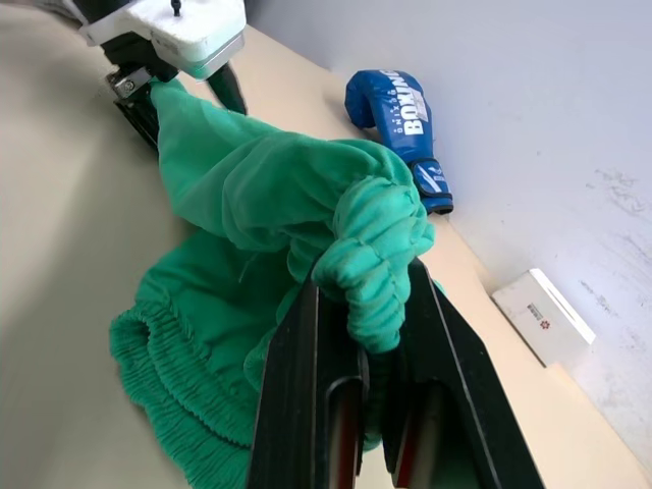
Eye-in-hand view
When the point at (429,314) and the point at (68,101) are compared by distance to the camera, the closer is the point at (429,314).
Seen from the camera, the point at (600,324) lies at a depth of 22.6 inches.
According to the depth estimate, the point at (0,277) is 6.6 inches from the camera.
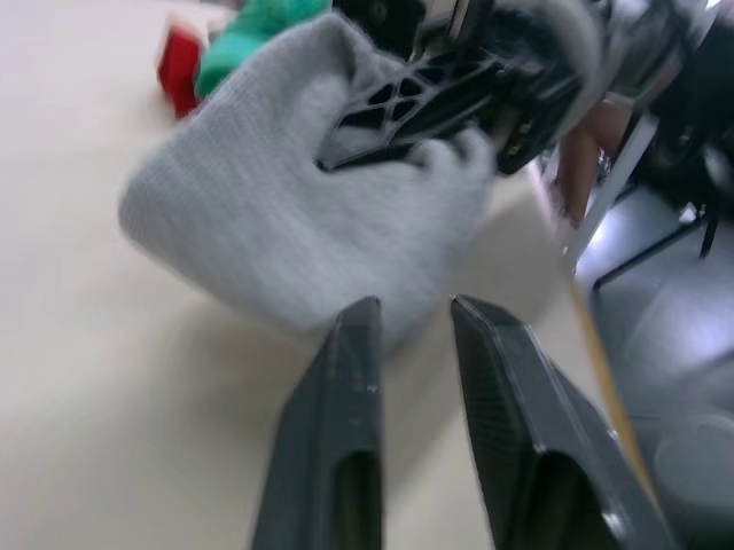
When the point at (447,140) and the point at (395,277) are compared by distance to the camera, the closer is the point at (395,277).
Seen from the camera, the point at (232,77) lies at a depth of 4.6 inches.
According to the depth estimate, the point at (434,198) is 5.1 inches from the camera.
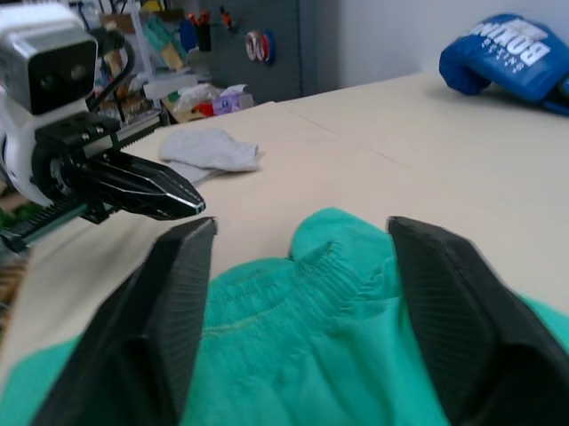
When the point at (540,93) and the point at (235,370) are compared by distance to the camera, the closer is the point at (235,370).
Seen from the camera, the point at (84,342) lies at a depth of 2.4 inches.
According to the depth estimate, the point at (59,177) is 8.3 inches from the camera.
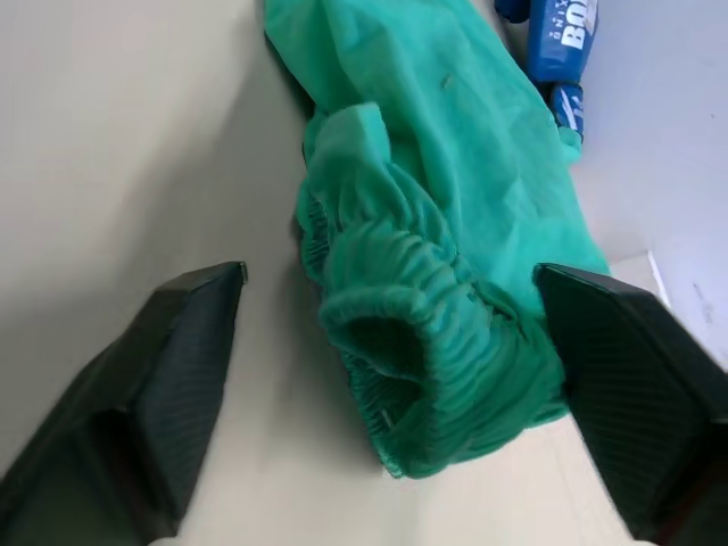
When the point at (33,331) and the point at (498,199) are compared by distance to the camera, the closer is the point at (33,331).
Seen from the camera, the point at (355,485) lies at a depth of 5.0 inches.
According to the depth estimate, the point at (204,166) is 5.0 inches from the camera.
